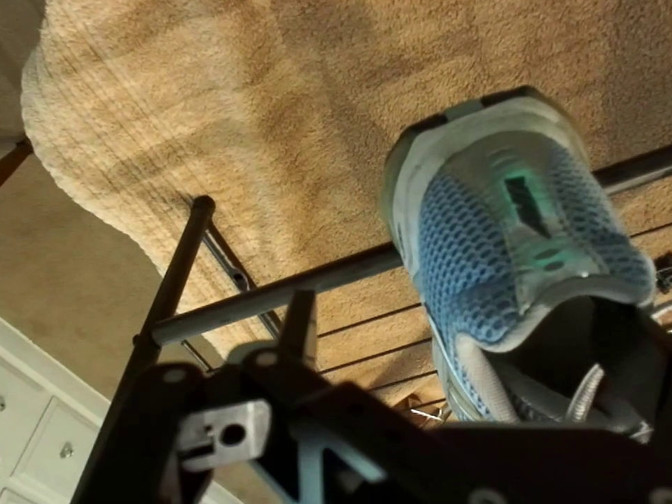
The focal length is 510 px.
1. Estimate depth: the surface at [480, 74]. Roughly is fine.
The depth is 0.35 m.
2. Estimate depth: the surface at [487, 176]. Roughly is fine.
The depth is 0.17 m.
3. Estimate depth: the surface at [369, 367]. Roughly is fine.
The depth is 0.53 m.
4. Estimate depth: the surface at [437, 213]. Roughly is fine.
The depth is 0.18 m.
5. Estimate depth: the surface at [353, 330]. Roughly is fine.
The depth is 0.50 m.
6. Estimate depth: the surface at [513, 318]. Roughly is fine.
The depth is 0.14 m.
